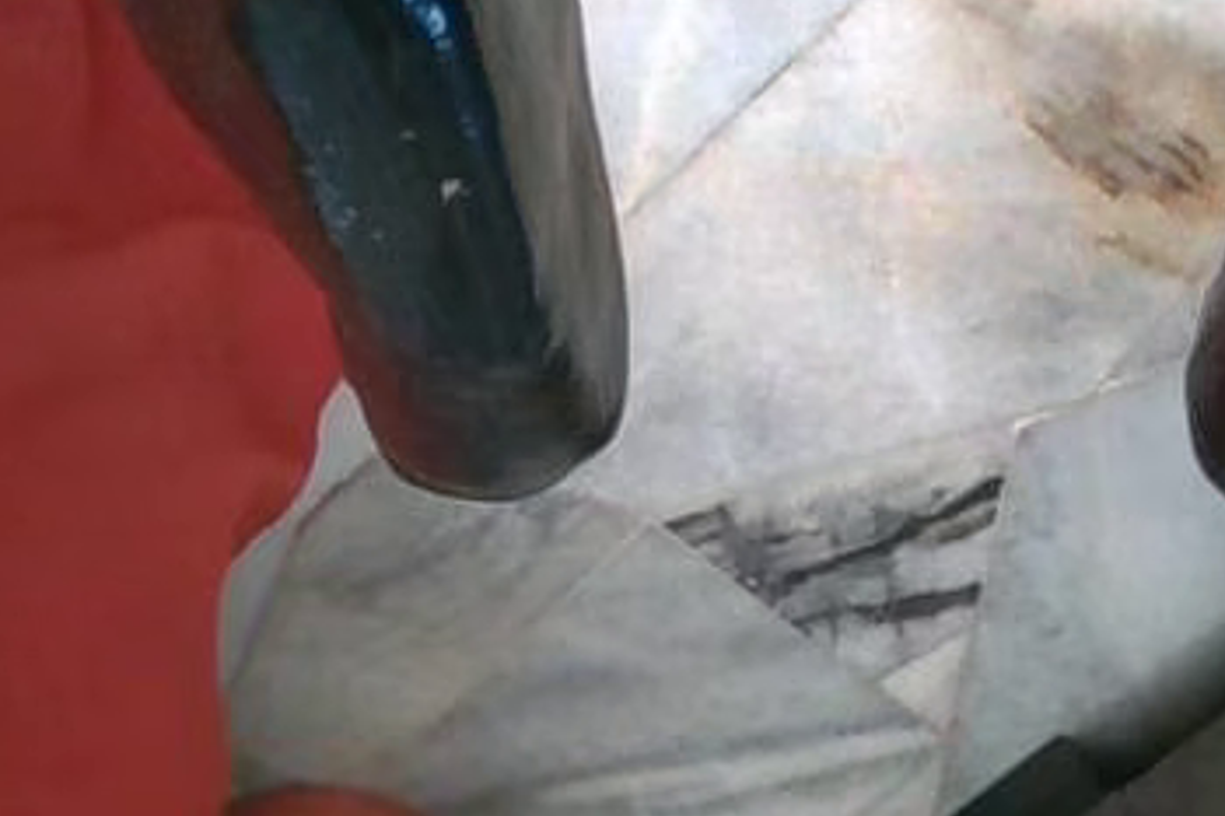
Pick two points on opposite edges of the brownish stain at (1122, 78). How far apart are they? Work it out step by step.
Real size ~ 9.2 cm
Edge pixels: (1037, 135), (1189, 35)
Apparent size = sqrt((1189 - 1037)**2 + (135 - 35)**2) = 182 px
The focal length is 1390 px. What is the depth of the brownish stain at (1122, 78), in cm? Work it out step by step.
Depth = focal length * real size / apparent size = 1390 * 9.2 / 182 = 70.3 cm
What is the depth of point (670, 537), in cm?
80.3
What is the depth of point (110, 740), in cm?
34.7
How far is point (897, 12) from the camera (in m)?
0.67
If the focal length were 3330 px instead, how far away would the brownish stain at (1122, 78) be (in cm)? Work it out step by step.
Depth = focal length * real size / apparent size = 3330 * 9.2 / 182 = 168.3 cm
